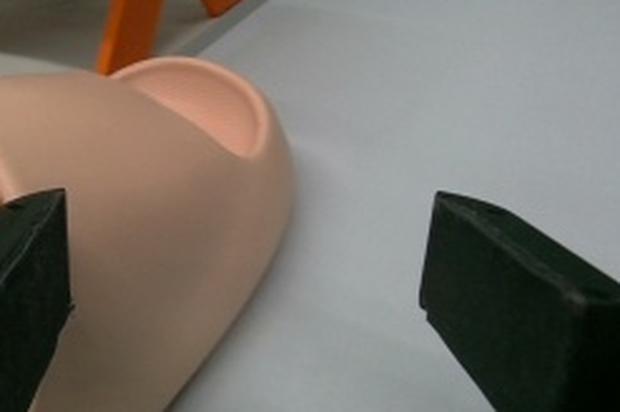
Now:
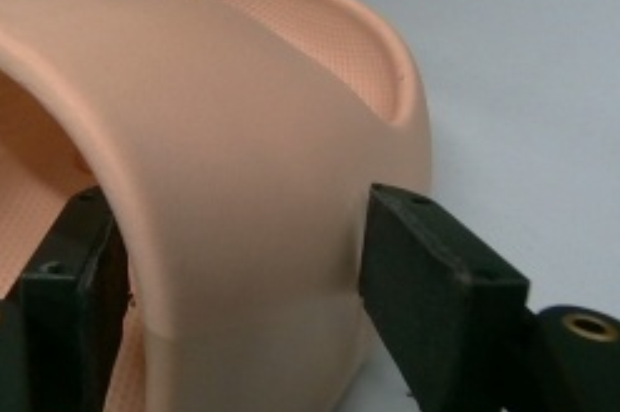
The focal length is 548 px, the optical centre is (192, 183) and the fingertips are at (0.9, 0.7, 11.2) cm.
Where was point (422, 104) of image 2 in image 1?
[281, 142]
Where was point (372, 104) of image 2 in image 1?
[232, 145]
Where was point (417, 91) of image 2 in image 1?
[273, 133]
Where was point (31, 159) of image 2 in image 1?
out of view
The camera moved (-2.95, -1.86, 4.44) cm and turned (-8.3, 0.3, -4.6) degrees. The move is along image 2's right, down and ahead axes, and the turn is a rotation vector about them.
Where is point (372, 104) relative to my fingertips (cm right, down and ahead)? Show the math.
In image 1: (232, 145)
Lens distortion: small
Without the rotation = (232, 145) rotated by (8.3, -0.3, 4.6) degrees = (236, 67)
Shift in x = 236 − 372 = -136 px
Pixels from centre = 236 − 192 = 44 px
Depth = (focal length × move right − pixels from centre × move ahead) ÷ shift = (548 × (-2.95) − 44 × 4.44) ÷ (-136) = (-1616.6 − 195.36) ÷ (-136) = -1811.96 ÷ (-136) = 13.3 cm
Right of the camera = (x − centre x) × depth ÷ focal length = (372 − 192) × 13.3 ÷ 548 = 4.4 cm
Down from the camera = (y − centre y) × depth ÷ focal length = (104 − 183) × 13.3 ÷ 548 = -1.9 cm
Offset = (right, down, depth) − fingertips = (4.4, -1.9, 13.3) − (0.9, 0.7, 11.2) = (3.5, -2.6, 2.1) cm
Would the fingertips close on that exact spot? no
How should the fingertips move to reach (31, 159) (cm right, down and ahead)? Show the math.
In image 1: out of view, so can't triangulate
Depth ≈ 13.7 cm
Right of the camera = (x − centre x) × depth ÷ focal length = (31 − 192) × 13.7 ÷ 548 = -4.0 cm
Down from the camera = (y − centre y) × depth ÷ focal length = (159 − 183) × 13.7 ÷ 548 = -0.6 cm
Offset = (right, down, depth) − fingertips = (-4.0, -0.6, 13.7) − (0.9, 0.7, 11.2) = (-4.9, -1.3, 2.5) cm
Would the fingertips close on that exact spot? no
